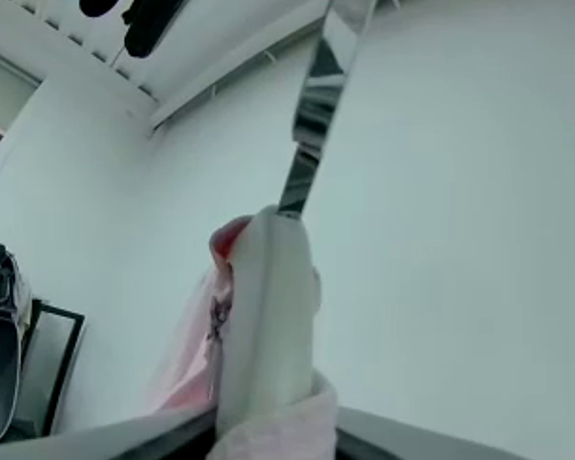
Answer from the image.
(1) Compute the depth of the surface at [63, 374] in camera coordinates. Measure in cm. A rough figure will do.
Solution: The surface at [63, 374] sits 130 centimetres from the camera.
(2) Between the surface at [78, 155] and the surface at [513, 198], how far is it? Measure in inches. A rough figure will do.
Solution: The straight-line distance between the surface at [513, 198] and the surface at [78, 155] is 88 inches.
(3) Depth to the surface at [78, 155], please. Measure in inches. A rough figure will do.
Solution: The range from the camera to the surface at [78, 155] is 64 inches.
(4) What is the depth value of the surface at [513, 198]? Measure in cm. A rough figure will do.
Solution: Relative to the camera, the surface at [513, 198] sits at a depth of 51 centimetres.
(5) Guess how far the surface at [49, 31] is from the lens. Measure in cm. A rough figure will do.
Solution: In this image, the depth of the surface at [49, 31] is roughly 141 centimetres.
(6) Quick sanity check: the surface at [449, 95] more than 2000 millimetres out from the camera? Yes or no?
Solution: No
